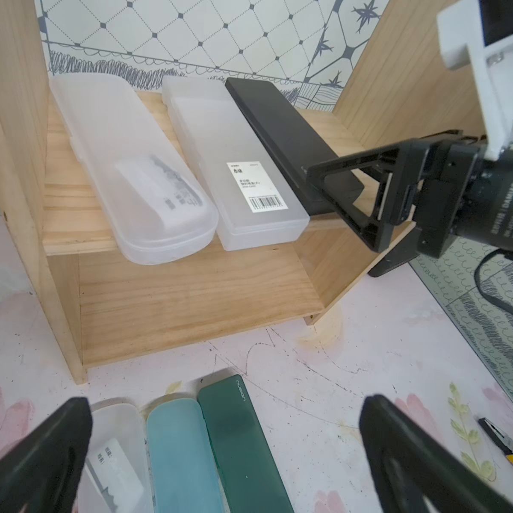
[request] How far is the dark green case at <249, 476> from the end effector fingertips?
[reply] The dark green case at <249, 476> sits 13.3 inches from the gripper's fingertips.
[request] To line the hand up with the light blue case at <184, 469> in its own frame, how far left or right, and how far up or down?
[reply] To line the gripper up with the light blue case at <184, 469> in its own frame, it should move 2.0 inches left and 11.6 inches down.
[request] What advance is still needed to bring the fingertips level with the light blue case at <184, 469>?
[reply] Only counting the approach direction, the light blue case at <184, 469> is forward of the fingertip plane by 5.4 inches.
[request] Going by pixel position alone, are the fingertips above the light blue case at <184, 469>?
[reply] Yes.
